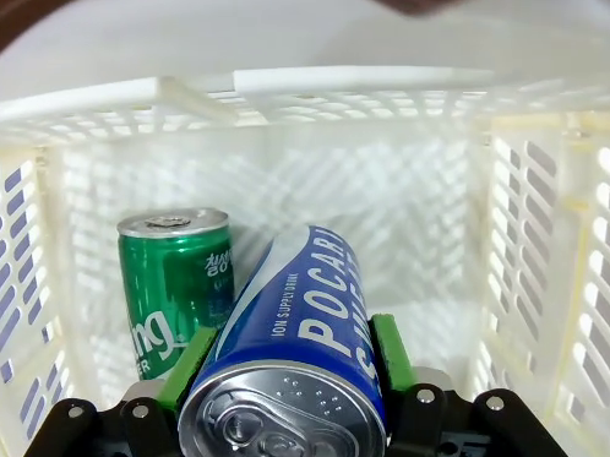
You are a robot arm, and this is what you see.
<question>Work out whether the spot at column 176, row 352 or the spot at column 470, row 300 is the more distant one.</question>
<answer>The spot at column 470, row 300</answer>
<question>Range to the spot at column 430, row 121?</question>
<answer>21.2 cm</answer>
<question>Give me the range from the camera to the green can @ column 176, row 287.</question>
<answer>18.0 cm</answer>
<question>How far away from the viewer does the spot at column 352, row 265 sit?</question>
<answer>18.5 cm</answer>
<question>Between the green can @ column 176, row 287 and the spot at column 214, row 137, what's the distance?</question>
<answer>7.7 cm</answer>
